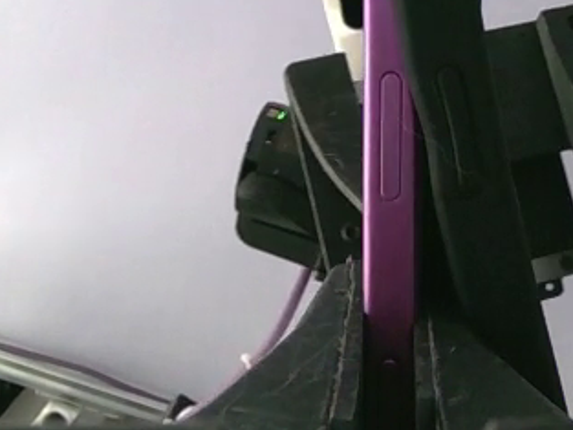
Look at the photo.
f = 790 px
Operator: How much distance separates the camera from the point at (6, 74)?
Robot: Around 79.5 centimetres.
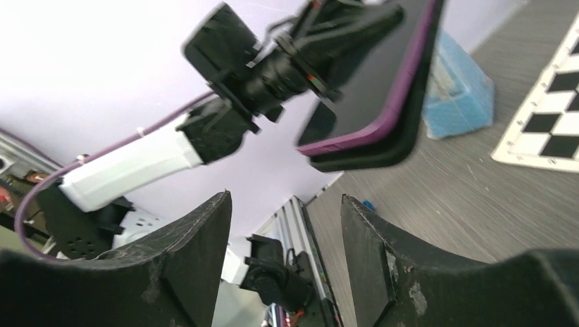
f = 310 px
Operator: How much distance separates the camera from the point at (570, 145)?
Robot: Around 37.4 centimetres.
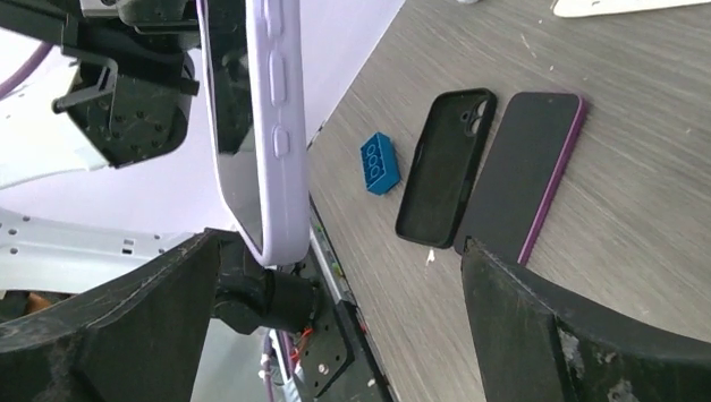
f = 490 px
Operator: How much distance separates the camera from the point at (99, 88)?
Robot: Around 29.1 centimetres.
